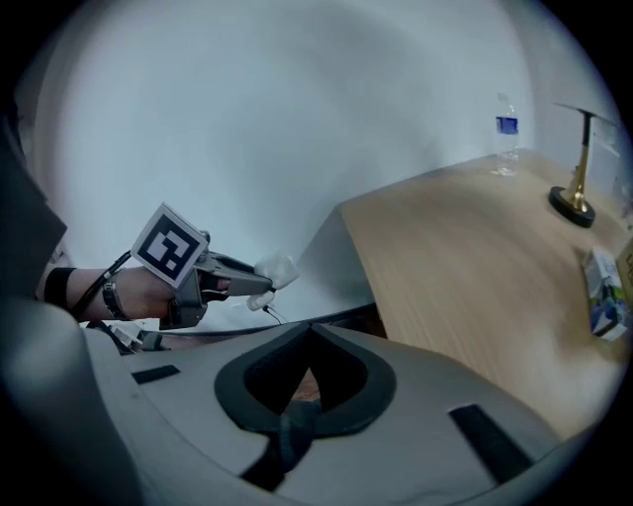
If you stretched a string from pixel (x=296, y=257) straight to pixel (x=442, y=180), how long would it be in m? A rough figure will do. 0.55m
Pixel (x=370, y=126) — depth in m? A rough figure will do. 0.32m
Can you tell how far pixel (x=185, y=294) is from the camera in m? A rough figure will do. 0.14m
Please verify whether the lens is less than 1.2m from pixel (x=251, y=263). Yes
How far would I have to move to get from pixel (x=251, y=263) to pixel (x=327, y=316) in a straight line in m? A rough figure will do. 0.60m
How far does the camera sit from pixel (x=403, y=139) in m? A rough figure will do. 0.33m
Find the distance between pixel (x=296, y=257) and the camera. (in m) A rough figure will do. 0.59m
